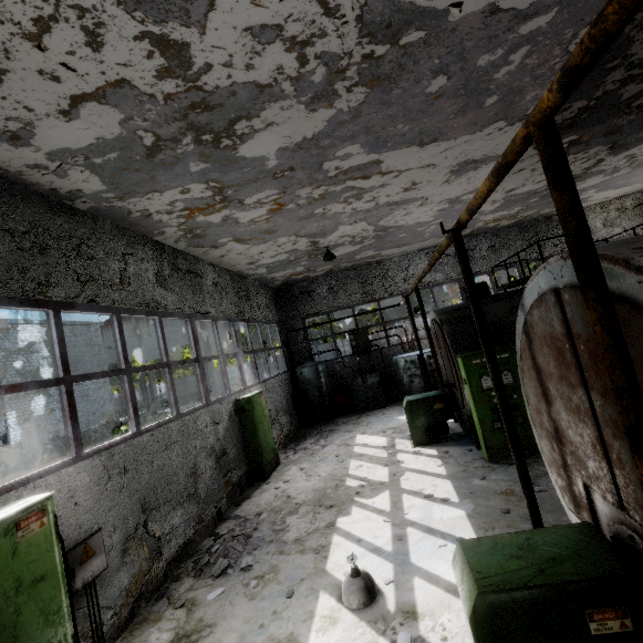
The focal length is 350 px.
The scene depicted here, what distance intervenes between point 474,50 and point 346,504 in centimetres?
842

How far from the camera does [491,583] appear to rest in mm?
2869

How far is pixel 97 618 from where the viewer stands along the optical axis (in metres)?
5.08

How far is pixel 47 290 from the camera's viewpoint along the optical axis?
542 cm

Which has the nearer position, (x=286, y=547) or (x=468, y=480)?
(x=286, y=547)

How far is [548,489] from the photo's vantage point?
6.47 metres

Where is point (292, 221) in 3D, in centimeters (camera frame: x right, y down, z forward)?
(-79, -273, 958)

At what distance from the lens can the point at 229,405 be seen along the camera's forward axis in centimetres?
1041

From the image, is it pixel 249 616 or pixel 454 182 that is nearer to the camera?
pixel 249 616

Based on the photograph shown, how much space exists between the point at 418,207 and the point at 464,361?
516 cm

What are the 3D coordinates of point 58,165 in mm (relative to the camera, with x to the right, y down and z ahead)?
(-3865, -2297, 5143)

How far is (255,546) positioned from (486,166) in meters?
10.1

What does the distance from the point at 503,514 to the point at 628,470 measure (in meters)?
3.96

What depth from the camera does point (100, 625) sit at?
5.09m

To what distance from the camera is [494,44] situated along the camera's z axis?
4728 millimetres

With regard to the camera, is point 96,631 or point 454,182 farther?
point 454,182

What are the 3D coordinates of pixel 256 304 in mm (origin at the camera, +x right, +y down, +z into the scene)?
(-2746, -722, 14872)

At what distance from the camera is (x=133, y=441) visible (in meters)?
6.46

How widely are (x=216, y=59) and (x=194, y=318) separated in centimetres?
679

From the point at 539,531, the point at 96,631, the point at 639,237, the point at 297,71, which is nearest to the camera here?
the point at 639,237

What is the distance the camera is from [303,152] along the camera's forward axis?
6.29 m

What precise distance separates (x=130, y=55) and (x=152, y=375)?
37831 millimetres

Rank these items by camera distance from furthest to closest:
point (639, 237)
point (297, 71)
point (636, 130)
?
point (636, 130)
point (297, 71)
point (639, 237)
